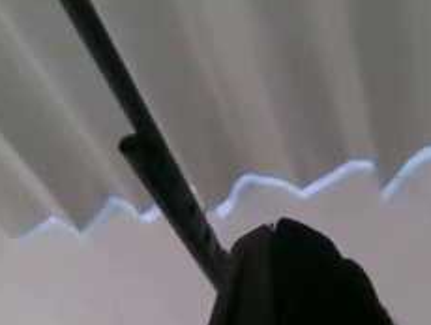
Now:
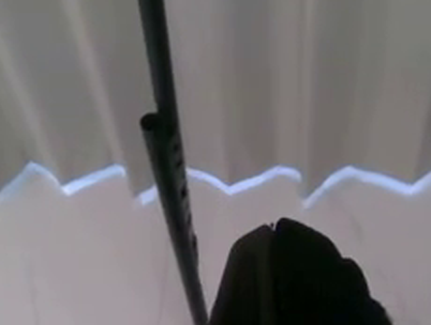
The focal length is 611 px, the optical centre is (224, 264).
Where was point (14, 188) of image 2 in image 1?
[98, 223]
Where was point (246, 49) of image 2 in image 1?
[286, 50]
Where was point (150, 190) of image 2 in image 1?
[225, 203]
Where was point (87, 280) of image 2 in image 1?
[169, 306]
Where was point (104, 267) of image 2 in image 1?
[184, 291]
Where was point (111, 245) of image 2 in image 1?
[190, 268]
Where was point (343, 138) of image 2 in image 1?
[413, 121]
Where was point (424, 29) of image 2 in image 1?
out of view
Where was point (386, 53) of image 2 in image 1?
out of view
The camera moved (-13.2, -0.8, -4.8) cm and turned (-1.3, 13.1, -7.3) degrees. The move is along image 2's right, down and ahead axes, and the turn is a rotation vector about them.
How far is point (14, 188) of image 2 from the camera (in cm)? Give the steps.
Same point in image 1: (98, 223)
Lens distortion: small
Corrected for the turn = (98, 223) rotated by (1.3, -13.1, 7.3) degrees = (-50, 179)
Shift in x = -50 − 14 = -64 px
Pixels from centre = -50 − 224 = -274 px
Depth = (focal length × move right − pixels from centre × move ahead) / shift = (611 × (-13.2) − (-274) × (-4.8)) / (-64) = (-8065.2 − 1315.2) / (-64) = -9380.4 / (-64) = 146.6 cm
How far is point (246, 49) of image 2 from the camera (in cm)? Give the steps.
Same point in image 1: (286, 50)
Lens distortion: small
Corrected for the turn = (286, 50) rotated by (1.3, -13.1, 7.3) degrees = (174, 36)
Shift in x = 174 − 246 = -72 px
Pixels from centre = 174 − 224 = -50 px
Depth = (focal length × move right − pixels from centre × move ahead) / shift = (611 × (-13.2) − (-50) × (-4.8)) / (-72) = (-8065.2 − 240) / (-72) = -8305.2 / (-72) = 115.4 cm
